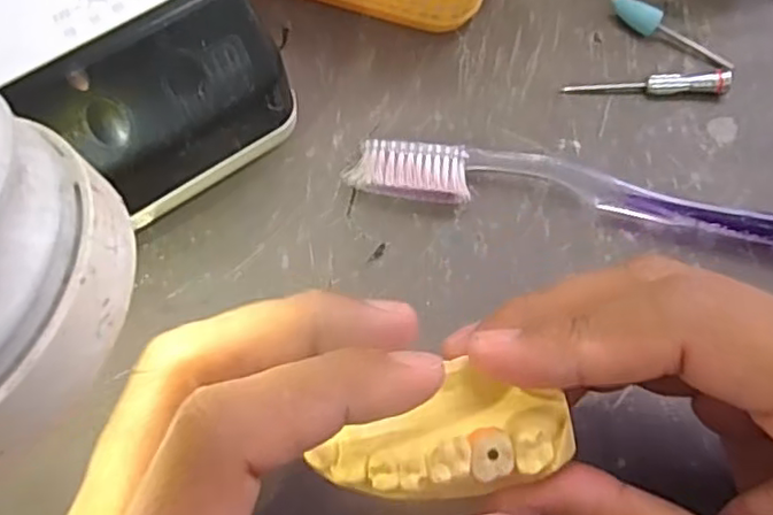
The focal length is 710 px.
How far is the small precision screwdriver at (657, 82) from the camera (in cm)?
25.4
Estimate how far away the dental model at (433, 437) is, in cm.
15.5
